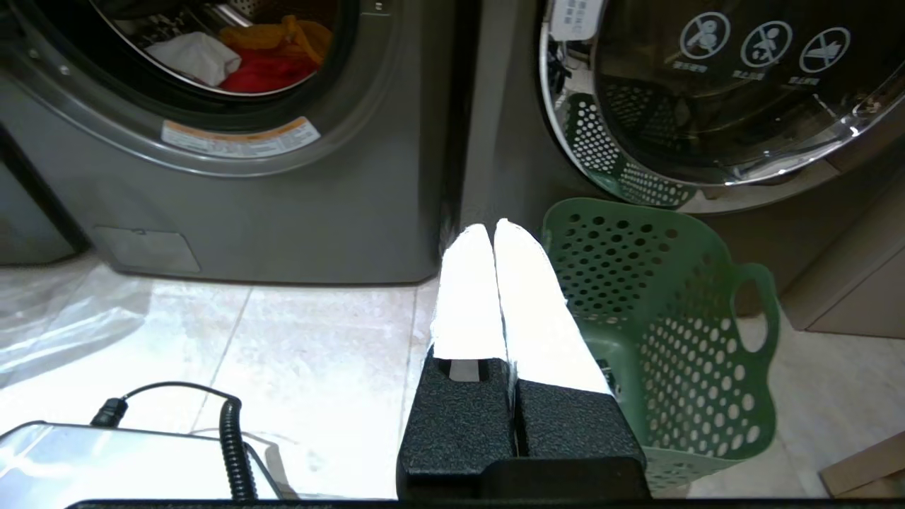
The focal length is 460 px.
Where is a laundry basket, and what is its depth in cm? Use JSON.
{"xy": [665, 333], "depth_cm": 77.0}
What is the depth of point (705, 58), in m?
0.552
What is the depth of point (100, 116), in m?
0.664
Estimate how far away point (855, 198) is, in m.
0.715
